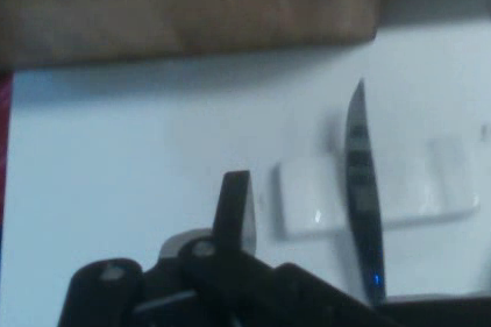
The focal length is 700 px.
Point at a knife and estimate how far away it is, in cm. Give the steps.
Pixel: (361, 192)
Edges: (346, 195), (377, 191)
Size in the image = sqrt((377 - 346)^2 + (195 - 191)^2) = 31 px
Actual size: about 1.6 cm
Depth = focal length * actual size / size in the image = 700 * 1.6 / 31 = 36.1 cm
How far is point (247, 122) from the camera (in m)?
0.407
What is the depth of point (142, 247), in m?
0.391
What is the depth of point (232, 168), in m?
0.399
